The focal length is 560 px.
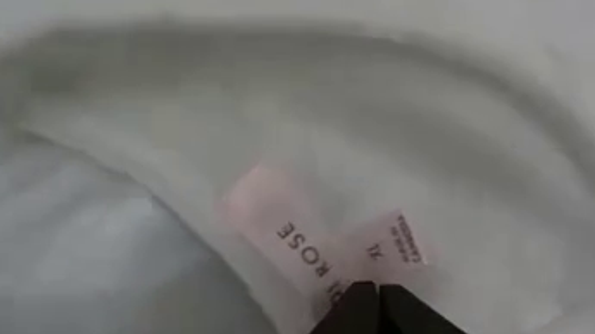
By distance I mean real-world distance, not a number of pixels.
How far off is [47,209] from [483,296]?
84 millimetres

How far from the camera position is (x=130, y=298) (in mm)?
102

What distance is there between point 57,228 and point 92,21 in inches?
1.47

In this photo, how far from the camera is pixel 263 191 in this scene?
0.344 feet

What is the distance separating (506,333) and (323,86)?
6.1 centimetres

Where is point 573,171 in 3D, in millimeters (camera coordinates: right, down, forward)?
(56, 1, 111)

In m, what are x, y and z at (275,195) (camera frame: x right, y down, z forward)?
(-0.004, 0.005, 0.105)

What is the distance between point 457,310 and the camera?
107 millimetres

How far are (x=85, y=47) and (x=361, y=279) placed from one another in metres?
0.066

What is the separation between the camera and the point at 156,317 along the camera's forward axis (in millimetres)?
102

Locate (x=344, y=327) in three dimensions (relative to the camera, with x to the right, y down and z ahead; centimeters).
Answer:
(0.7, 2.4, 8.2)

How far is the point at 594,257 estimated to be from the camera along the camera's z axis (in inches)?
4.39

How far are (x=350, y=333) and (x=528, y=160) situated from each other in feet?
0.183

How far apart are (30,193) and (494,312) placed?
91mm

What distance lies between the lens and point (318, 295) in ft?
0.338

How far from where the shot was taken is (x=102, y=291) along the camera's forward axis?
0.331 ft

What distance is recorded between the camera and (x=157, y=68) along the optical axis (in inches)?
4.24

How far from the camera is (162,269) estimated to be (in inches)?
4.05
